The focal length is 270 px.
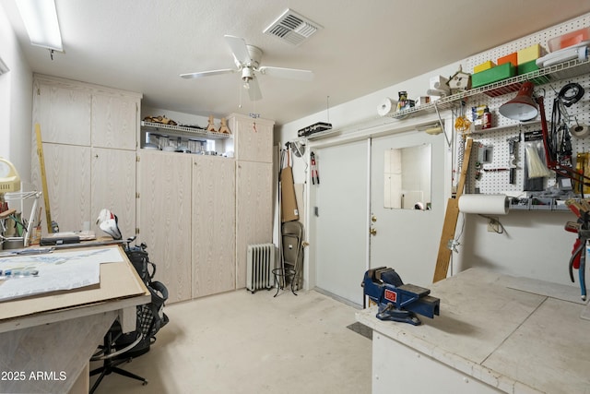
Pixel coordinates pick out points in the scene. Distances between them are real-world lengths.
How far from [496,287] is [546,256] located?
579 millimetres

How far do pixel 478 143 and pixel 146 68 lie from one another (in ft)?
9.43

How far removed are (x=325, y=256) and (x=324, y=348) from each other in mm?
1449

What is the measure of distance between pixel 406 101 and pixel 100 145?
3087mm

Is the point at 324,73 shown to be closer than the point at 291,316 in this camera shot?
Yes

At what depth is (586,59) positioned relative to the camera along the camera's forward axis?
1396mm

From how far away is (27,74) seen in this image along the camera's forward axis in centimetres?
233

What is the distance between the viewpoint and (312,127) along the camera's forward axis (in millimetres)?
3377

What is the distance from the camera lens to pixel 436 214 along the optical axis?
2.45 metres

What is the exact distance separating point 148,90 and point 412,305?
322 centimetres

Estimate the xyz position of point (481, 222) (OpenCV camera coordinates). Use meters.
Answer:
(1.43, 0.20, 2.06)

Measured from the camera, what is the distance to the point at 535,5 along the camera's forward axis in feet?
5.13

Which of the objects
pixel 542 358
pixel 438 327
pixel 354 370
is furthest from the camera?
pixel 354 370

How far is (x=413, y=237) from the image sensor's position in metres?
2.62

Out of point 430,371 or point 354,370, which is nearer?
point 430,371

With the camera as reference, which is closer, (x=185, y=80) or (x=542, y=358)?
(x=542, y=358)

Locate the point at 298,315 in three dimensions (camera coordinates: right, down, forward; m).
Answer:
(0.04, 1.30, 2.96)

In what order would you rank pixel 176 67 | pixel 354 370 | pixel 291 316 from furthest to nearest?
pixel 291 316 → pixel 176 67 → pixel 354 370

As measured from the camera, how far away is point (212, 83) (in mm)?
2715

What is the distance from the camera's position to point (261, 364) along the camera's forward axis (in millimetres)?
2102

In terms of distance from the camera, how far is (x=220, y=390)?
1.83 m

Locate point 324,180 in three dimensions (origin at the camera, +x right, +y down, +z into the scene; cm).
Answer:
(41, -23, 367)

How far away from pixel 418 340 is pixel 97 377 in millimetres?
2250
